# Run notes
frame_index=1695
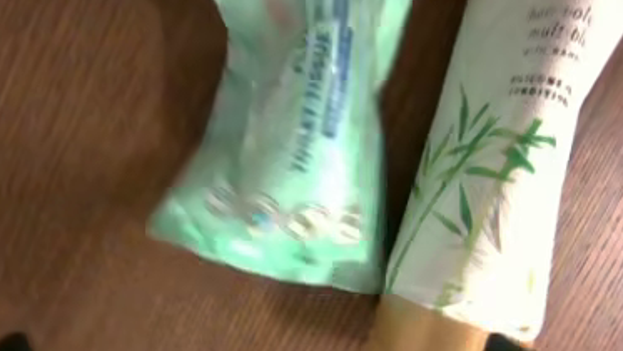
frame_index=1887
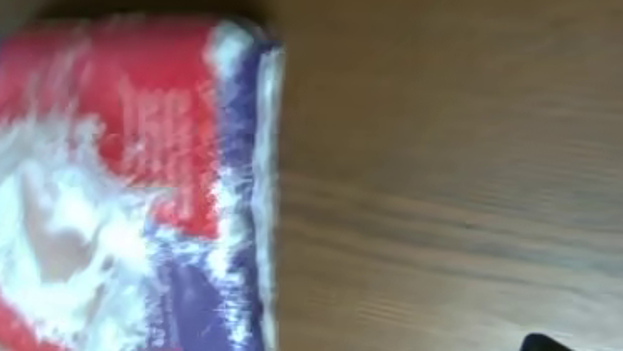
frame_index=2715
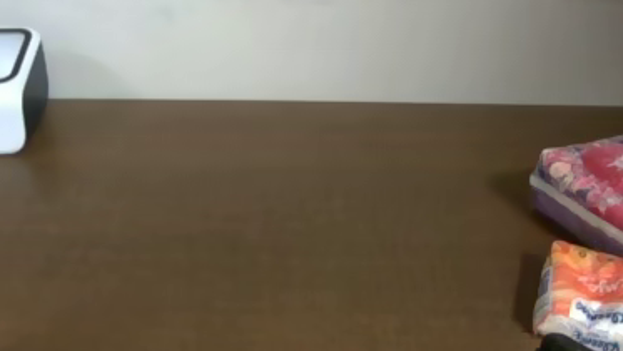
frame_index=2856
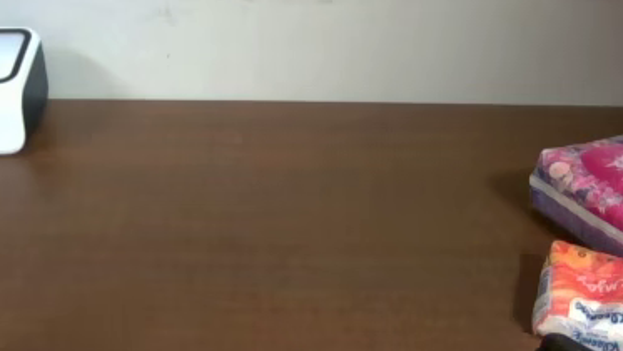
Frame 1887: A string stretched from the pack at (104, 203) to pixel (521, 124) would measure 6 inches.
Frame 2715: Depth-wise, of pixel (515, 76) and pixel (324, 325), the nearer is pixel (324, 325).
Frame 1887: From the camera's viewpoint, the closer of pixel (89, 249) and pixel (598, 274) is pixel (89, 249).
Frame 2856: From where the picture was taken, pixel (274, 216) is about 17 inches away.
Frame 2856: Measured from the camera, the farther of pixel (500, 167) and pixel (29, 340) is pixel (500, 167).
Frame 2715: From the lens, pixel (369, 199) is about 19 inches away.
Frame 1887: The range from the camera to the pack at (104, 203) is 6 inches.
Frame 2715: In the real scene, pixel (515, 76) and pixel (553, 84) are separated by 2 inches, point to point.
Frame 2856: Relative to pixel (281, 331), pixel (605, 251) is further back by 3 inches.
